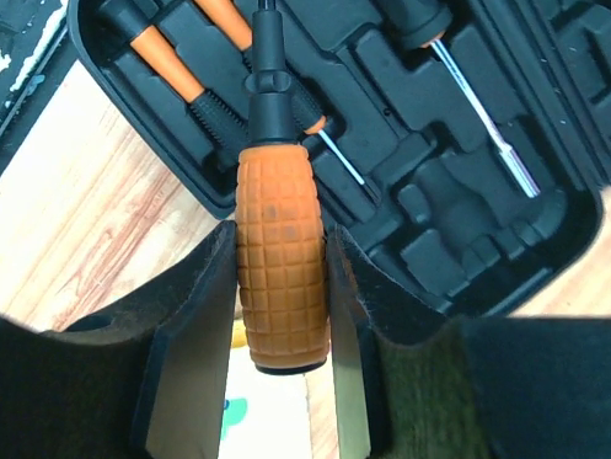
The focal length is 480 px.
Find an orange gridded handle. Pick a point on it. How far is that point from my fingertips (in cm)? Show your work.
Where the fingertips would meet: pixel (283, 234), depth ~ 14.9 cm
Orange gridded handle: pixel (278, 211), depth ~ 13.3 cm
Ahead = object depth - fingertip depth = 13.3 - 14.9 = -1.6 cm
Right of the fingertips ~ -0.1 cm
Down from the fingertips ~ -0.9 cm
Straight-line distance = sqrt(ahead**2 + right**2 + down**2) = sqrt((-1.6)**2 + (-0.1)**2 + (-0.9)**2) = 1.8 cm
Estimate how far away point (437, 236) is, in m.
0.239
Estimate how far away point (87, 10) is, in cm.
17.1
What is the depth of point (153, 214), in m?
0.233
